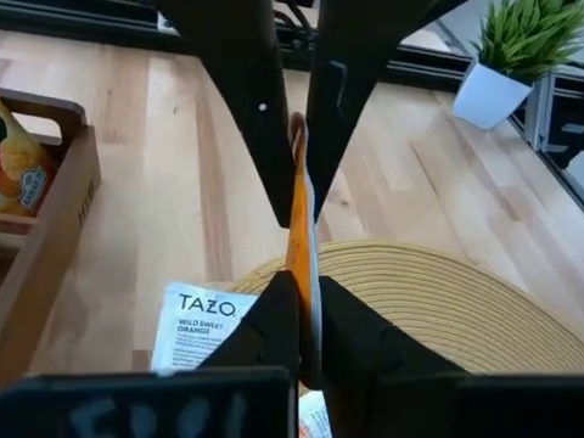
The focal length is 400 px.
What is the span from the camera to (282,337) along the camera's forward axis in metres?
0.069

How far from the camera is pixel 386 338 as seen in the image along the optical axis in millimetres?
70

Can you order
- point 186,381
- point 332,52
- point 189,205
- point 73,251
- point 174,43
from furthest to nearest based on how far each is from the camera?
point 174,43, point 189,205, point 73,251, point 332,52, point 186,381

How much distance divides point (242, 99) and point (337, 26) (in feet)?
0.088

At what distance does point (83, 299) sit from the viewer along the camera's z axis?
0.224m

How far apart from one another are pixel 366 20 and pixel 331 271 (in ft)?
0.719

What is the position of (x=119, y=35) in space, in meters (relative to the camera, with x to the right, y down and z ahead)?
(-0.175, -0.186, 0.391)

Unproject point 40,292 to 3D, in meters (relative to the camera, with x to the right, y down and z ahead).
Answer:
(-0.133, 0.039, 0.200)

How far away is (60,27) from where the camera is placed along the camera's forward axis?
374mm

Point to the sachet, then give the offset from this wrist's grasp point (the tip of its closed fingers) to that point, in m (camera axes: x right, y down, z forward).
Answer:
(304,243), offset (-0.002, -0.014, -0.013)

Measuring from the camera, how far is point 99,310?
0.223m

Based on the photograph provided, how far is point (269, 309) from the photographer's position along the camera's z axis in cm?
8.1

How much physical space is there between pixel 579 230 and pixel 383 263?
242 mm

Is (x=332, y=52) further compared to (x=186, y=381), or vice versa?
(x=332, y=52)

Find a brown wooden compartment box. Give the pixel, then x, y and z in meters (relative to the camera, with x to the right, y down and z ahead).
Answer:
(28, 243), at (-0.132, 0.013, 0.190)

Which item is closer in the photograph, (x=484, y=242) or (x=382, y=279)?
(x=382, y=279)

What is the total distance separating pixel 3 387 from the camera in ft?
0.562

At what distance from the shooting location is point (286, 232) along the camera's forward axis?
29.9cm

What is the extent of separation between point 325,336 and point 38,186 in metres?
0.225
